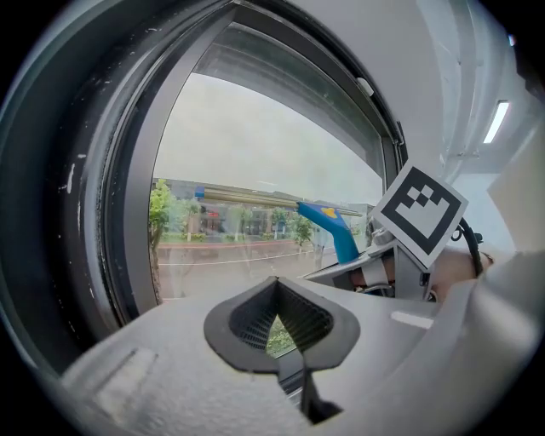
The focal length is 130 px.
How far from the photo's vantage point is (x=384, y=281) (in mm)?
89

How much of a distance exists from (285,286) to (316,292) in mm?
23

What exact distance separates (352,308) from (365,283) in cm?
6.3

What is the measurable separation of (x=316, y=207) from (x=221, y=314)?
0.531ft

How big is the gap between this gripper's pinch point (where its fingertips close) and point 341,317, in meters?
0.066

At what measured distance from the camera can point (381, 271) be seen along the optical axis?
0.091 metres

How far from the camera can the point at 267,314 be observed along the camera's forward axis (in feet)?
0.281

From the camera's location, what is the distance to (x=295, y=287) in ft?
0.279

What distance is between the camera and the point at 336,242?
157 mm

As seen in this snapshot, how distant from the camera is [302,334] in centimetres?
6.9

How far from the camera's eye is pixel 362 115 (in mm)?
379

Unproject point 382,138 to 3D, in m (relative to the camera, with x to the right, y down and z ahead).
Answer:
(0.550, -0.392, 0.476)

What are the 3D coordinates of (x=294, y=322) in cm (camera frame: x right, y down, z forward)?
(1.5, 7.8, 7.7)

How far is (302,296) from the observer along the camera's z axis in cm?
7.2

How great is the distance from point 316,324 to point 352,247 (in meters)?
0.119

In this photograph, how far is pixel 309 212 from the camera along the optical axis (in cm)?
17.2

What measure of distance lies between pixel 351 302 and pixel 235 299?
0.228ft

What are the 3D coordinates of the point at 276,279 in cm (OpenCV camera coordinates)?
(0.2, 5.2, 9.8)
